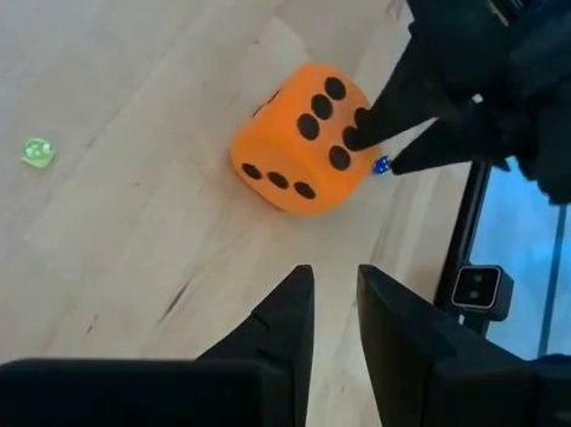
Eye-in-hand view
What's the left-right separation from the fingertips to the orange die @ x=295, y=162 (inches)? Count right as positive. -0.4
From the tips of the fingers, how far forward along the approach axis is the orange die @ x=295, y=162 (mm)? 152
